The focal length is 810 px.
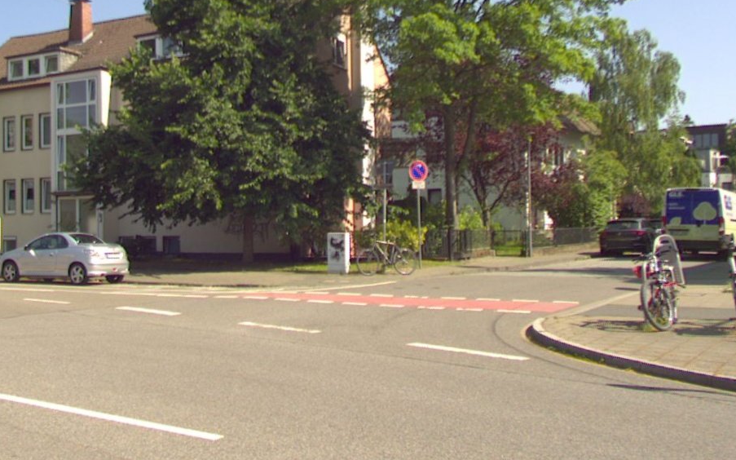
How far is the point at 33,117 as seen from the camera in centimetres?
3417

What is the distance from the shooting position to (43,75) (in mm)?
34618

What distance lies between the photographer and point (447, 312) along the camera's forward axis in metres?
14.2

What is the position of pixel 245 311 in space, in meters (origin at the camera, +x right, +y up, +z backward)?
(-2.09, -1.36, -13.85)

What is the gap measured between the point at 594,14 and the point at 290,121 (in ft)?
35.7

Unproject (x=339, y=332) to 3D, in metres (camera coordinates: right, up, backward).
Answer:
(-0.41, -1.37, -11.35)

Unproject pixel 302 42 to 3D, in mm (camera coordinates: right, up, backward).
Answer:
(-2078, 5801, -25775)

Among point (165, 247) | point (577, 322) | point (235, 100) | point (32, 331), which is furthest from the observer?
point (165, 247)

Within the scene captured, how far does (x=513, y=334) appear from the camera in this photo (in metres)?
11.5

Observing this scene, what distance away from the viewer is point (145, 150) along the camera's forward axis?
23.1m

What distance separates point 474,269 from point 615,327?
47.9 ft

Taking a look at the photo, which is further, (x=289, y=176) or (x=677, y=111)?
(x=677, y=111)

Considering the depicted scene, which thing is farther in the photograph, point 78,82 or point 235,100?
point 78,82

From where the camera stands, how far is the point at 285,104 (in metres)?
23.5

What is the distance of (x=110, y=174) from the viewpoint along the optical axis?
25554 mm

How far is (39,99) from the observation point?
34093 mm

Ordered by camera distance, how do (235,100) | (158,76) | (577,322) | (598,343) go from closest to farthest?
1. (598,343)
2. (577,322)
3. (158,76)
4. (235,100)

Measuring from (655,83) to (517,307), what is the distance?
42.2 m

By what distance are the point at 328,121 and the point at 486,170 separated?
1103 cm

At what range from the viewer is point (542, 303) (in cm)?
1558

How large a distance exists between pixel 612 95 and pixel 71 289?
42.5 m

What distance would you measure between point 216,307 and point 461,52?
38.0 feet

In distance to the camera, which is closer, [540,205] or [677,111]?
[540,205]
